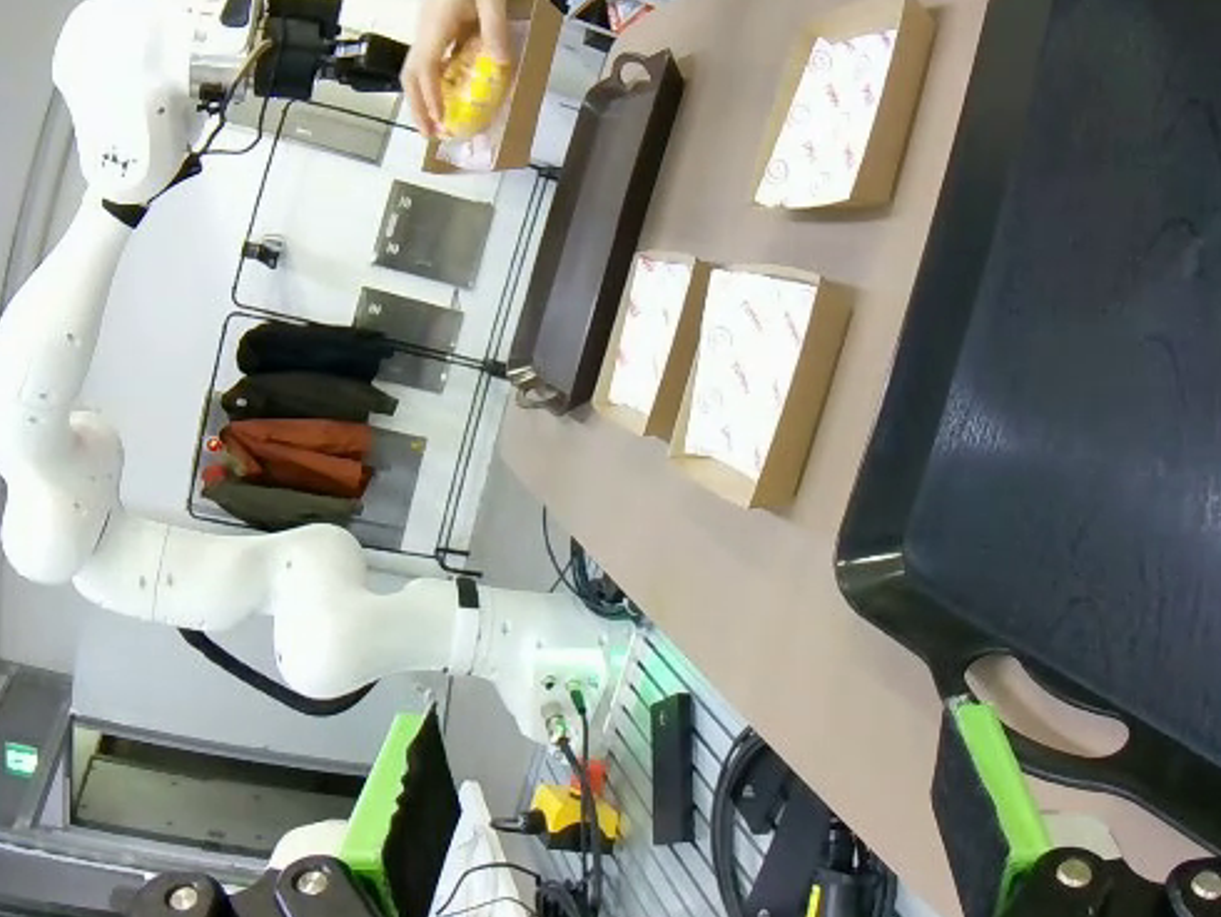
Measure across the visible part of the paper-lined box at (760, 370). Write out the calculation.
Real size ≈ 15.2 cm
Edge pixels: (729, 499), (786, 269)
Apparent size = √((786 − 729)² + (499 − 269)²) = 237 px
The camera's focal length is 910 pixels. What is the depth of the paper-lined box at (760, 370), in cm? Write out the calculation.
Distance from the camera = focal length × real size ÷ apparent size = 910 × 15.2 ÷ 237 = 58.4 cm
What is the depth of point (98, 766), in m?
4.219
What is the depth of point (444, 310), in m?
4.163
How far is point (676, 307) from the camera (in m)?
0.706
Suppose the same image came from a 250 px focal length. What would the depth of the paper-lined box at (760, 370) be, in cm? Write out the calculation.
Distance from the camera = focal length × real size ÷ apparent size = 250 × 15.2 ÷ 237 = 16.0 cm
